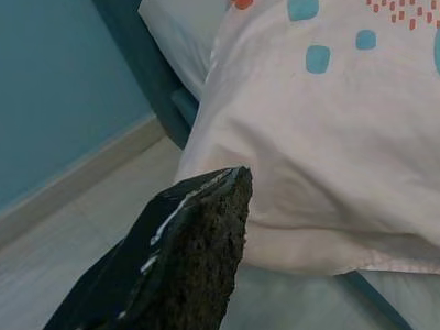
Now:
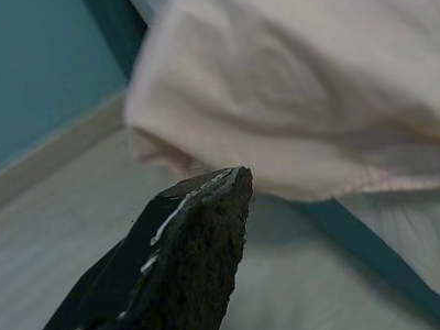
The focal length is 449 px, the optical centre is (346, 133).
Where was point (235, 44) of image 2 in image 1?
[261, 171]
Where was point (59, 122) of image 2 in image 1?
[88, 147]
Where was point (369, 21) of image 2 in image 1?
[374, 162]
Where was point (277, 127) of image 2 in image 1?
[293, 225]
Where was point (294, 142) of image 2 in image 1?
[307, 234]
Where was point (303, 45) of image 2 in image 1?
[318, 179]
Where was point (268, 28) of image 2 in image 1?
[289, 163]
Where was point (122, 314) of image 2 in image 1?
on the gripper
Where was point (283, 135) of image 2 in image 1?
[298, 230]
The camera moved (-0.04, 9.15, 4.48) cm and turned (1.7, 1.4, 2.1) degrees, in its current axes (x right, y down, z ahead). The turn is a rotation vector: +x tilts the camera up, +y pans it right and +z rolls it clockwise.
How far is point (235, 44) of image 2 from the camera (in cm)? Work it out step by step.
In image 1: (261, 171)
Lens distortion: small
Corrected for the turn = (261, 171) rotated by (-1.7, -1.4, -2.1) degrees = (251, 188)
Disparity in y = 188 - 44 = 144 px
Pixels from centre = 188 - 133 = 55 px
Depth = (focal length × move down - pixels from centre × move ahead) / disparity = (449 × 9.15 - 55 × 4.48) / 144 = (4108.35 - 246.4) / 144 = 3861.95 / 144 = 26.8 cm
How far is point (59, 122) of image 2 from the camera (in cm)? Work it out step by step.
In image 1: (88, 147)
Lens distortion: small
Corrected for the turn = (88, 147) rotated by (-1.7, -1.4, -2.1) degrees = (74, 170)
Disparity in y = 170 - 122 = 48 px
Pixels from centre = 170 - 133 = 37 px
Depth = (focal length × move down - pixels from centre × move ahead) / disparity = (449 × 9.15 - 37 × 4.48) / 48 = (4108.35 - 165.76) / 48 = 3942.59 / 48 = 82.1 cm
